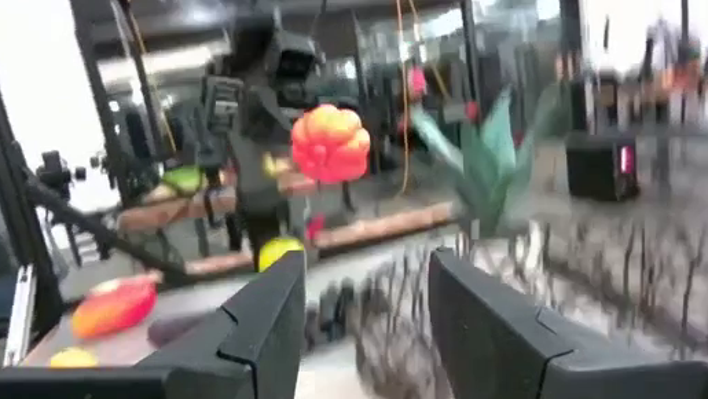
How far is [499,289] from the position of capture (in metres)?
0.083

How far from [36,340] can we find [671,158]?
158.71 inches

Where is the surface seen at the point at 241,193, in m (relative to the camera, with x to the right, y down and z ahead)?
(-0.182, -0.010, 0.715)

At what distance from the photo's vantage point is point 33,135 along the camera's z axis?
87.37 inches

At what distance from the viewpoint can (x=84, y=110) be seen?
2.253m

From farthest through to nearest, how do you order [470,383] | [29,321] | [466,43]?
[466,43]
[29,321]
[470,383]

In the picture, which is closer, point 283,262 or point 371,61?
point 283,262

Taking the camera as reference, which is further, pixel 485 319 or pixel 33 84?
pixel 33 84

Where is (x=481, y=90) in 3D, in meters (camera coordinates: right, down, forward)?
(1.295, -1.113, 4.612)

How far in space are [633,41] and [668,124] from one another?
2.795 feet

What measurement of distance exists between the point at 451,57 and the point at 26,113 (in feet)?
12.162

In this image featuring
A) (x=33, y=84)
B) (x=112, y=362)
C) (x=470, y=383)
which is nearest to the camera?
(x=470, y=383)

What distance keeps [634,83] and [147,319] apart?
3852mm

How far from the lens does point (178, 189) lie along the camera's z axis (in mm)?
1865

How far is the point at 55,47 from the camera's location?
217.7cm

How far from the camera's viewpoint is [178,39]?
3.900 metres

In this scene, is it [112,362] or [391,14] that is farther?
[391,14]

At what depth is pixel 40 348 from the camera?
2.021ft

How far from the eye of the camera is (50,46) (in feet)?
7.133

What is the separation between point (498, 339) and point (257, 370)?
0.038 meters

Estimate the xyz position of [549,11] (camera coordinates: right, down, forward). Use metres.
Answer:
(1.875, -1.807, 4.365)

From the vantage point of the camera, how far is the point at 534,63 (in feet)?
14.759

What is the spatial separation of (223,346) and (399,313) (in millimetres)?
366
